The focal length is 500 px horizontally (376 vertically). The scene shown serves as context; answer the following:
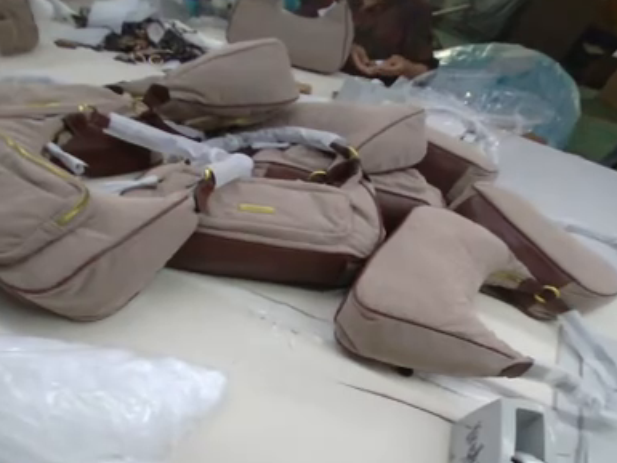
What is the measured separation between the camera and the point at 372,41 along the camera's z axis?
5.677 feet

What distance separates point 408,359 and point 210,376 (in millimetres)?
217

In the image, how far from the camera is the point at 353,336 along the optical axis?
549 mm

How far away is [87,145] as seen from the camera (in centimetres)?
75.1

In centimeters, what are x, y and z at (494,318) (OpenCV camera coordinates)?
(27.6, 16.9, 70.5)

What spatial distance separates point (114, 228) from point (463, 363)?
406mm

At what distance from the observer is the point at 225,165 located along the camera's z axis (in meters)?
0.67

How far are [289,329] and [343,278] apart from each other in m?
0.11

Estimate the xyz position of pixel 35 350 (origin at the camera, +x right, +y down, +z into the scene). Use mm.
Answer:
(-249, 145, 453)

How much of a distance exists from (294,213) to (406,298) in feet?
0.67

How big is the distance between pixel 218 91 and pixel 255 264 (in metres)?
0.35

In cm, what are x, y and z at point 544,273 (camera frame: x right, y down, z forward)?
(34.8, 8.1, 71.3)

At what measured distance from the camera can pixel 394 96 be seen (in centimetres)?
134.2

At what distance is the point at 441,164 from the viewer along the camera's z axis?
95.9cm

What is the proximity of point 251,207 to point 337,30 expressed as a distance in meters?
1.06

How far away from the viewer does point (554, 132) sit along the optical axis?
10.408 ft

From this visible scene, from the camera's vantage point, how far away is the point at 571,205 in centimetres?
113.5

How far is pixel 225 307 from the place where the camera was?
0.62m
